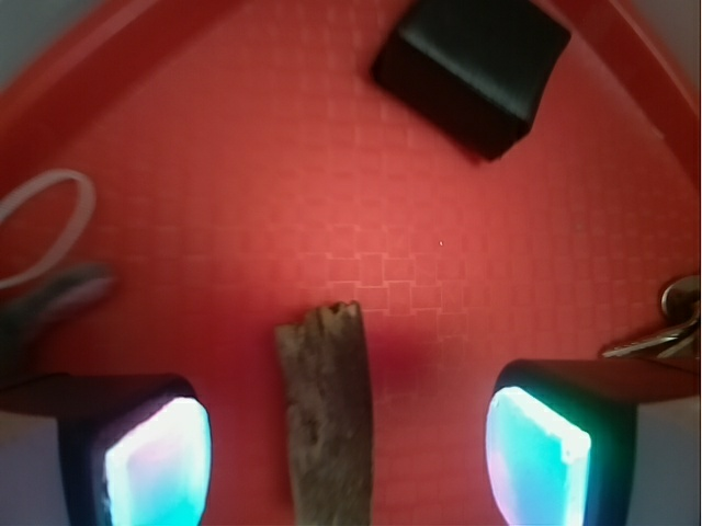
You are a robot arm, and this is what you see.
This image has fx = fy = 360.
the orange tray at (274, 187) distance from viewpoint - 10.4 centimetres.
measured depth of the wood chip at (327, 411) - 8.6 centimetres.
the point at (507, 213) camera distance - 11.5 centimetres.
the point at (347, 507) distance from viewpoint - 8.4 centimetres.
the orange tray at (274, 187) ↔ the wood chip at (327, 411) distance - 6.2 centimetres.
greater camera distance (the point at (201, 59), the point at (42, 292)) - The point at (201, 59).
